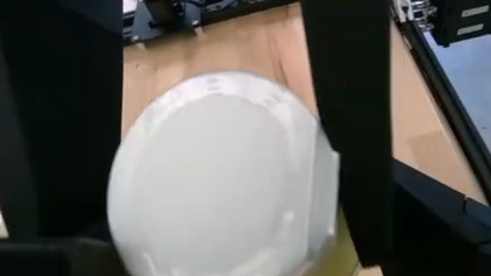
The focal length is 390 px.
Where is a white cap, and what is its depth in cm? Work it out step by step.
Location: (223, 178)
Edges: (108, 190), (336, 190)
Span in the image = 336 - 108 = 228 px
True span: about 3.6 cm
Distance from the camera = focal length * true span / span in the image = 390 * 3.6 / 228 = 6.2 cm
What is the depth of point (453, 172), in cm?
42.9
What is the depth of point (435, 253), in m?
0.068
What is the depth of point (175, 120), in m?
0.068
